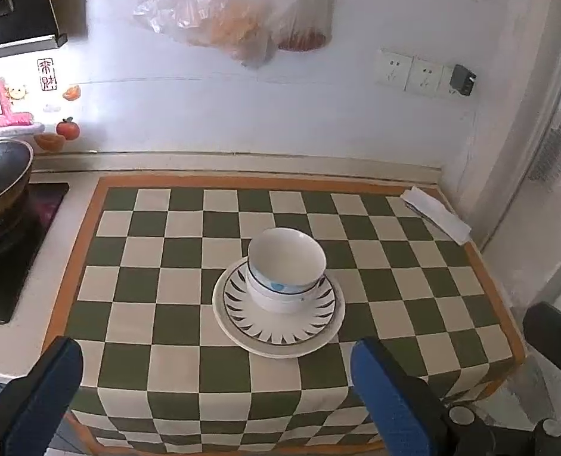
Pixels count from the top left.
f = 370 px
<question>Is the spot at [444, 423] further away from the camera than the spot at [118, 391]? Reply YES or NO.</question>
<answer>NO.</answer>
<question>How far is the spot at [332, 329] from me, looking through this camera? A rough figure will do.</question>
<answer>557 mm.</answer>
<question>What distance separates the spot at [380, 216] from the camera? A rough figure will do.</question>
<answer>866 mm.</answer>
<question>Along the viewing direction, how far away is the spot at [179, 228]? A rough figure will do.</question>
<answer>736 mm.</answer>
<question>Depth of the spot at [126, 112] from the viewer? A rough figure will do.</question>
<answer>771 mm.</answer>
<question>Distance, the spot at [444, 423] to the spot at [332, 329]? A rough figure will do.</question>
<answer>497 mm.</answer>
<question>In this picture, how far from the camera is the spot at [256, 267]? A rough figure will do.</question>
<answer>528 mm.</answer>
